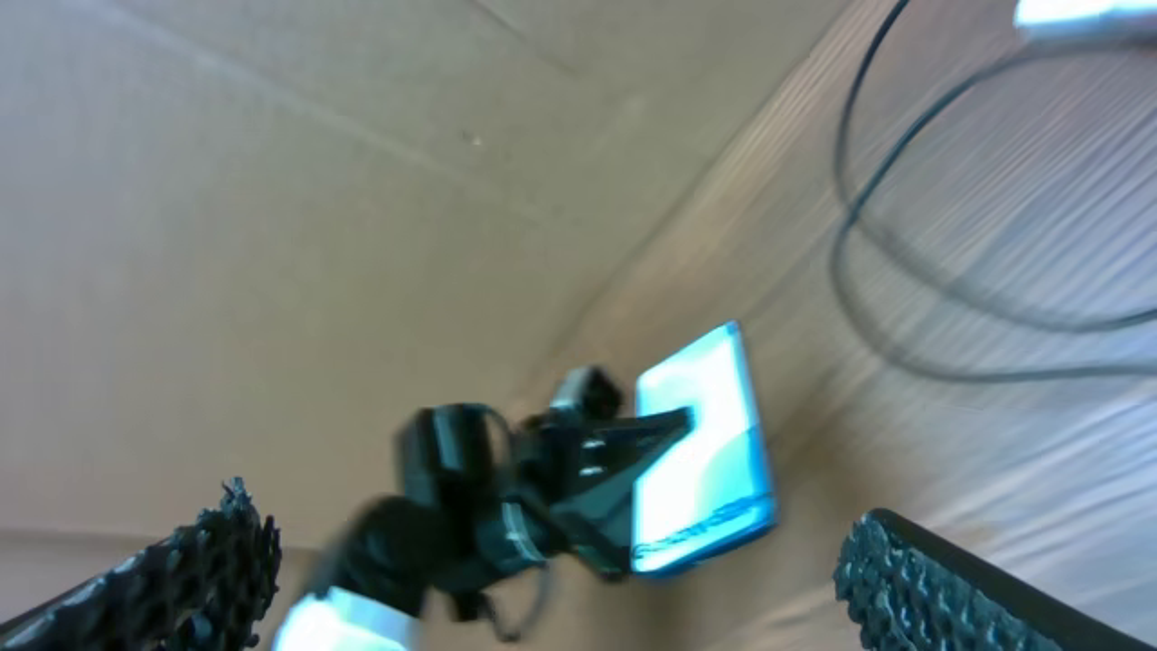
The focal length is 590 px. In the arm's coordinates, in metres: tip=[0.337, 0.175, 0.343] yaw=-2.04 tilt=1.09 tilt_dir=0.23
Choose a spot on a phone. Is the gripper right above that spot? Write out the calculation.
Phone: pixel (705, 496)
Going straight down, the gripper lands at: (1102, 527)
Error right in the image ≈ -0.112 m
Error up in the image ≈ 0.014 m
Image right, in the arm's axes = (cos(yaw), sin(yaw)) = (cos(-2.04), sin(-2.04)) = (-0.452, -0.892)
Image up, in the arm's axes = (-sin(yaw), cos(yaw)) = (0.892, -0.452)
Move = error right · image right + error up · image up = -0.112 · (-0.452, -0.892) + 0.014 · (0.892, -0.452) = (0.063, 0.094) m
New position = tip + move = (0.337, 0.175) + (0.063, 0.094) = (0.400, 0.269) m
Length of the move = √(0.063² + 0.094²) = 0.113 m
Lined up (within 0.02 m)? 0.113 ≥ 0.02, so no
